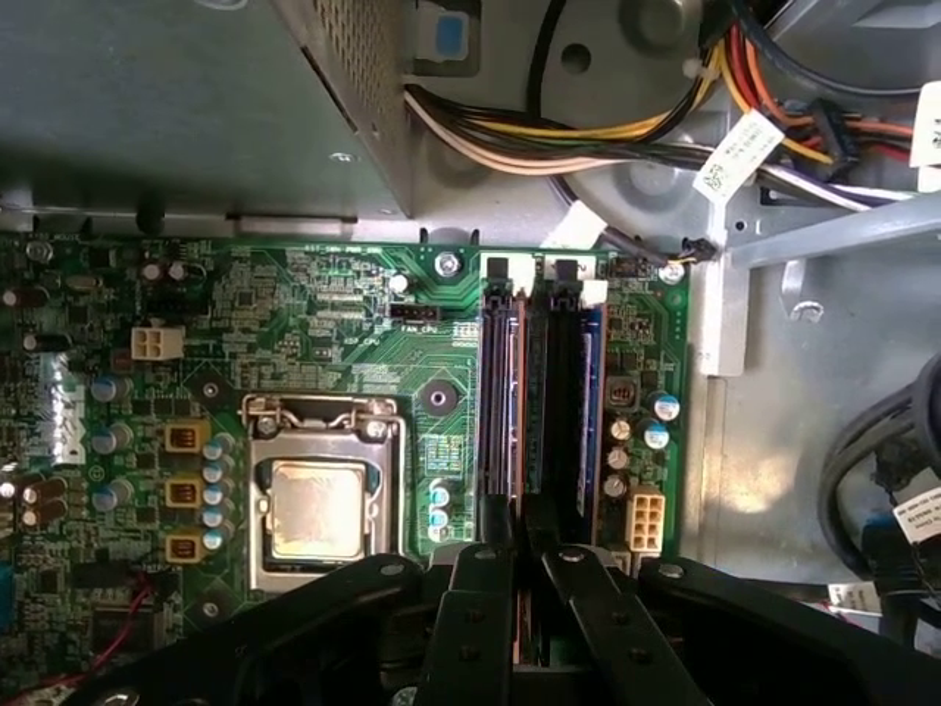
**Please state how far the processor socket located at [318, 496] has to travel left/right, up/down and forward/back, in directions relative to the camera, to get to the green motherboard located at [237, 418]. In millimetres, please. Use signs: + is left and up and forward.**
27, 25, 3

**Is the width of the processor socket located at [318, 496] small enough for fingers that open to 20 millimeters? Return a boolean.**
False

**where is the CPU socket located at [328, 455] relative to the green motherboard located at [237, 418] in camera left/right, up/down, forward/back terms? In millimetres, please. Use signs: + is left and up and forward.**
-31, -12, -3

